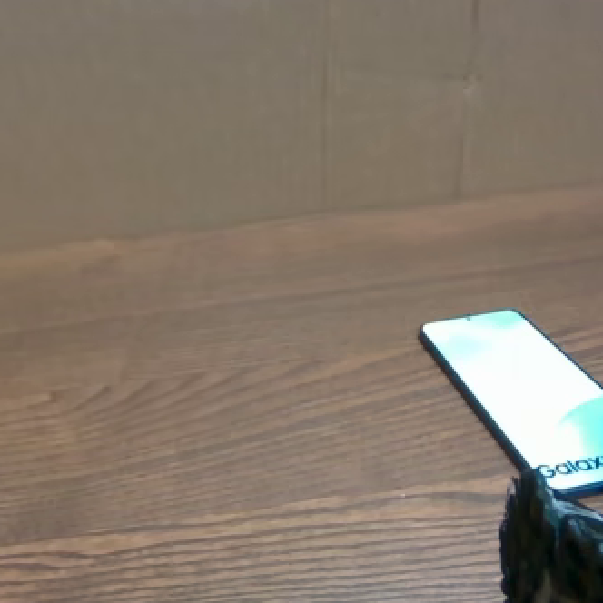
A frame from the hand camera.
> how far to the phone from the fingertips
approx. 11.5 inches
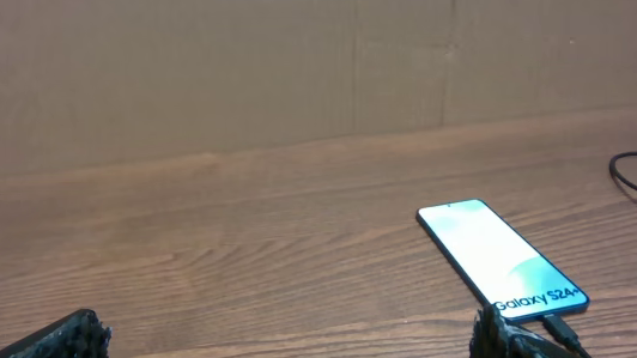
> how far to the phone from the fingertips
approx. 11.5 inches
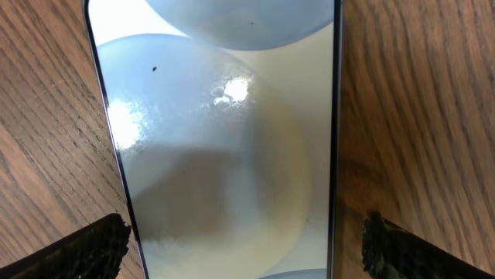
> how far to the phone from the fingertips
approx. 2.3 inches
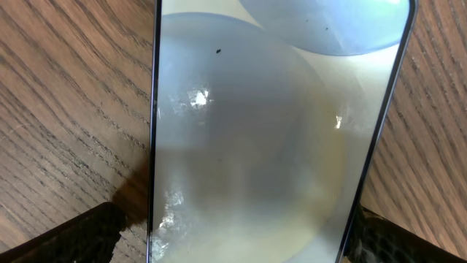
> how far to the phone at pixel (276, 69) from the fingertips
approx. 2.3 inches
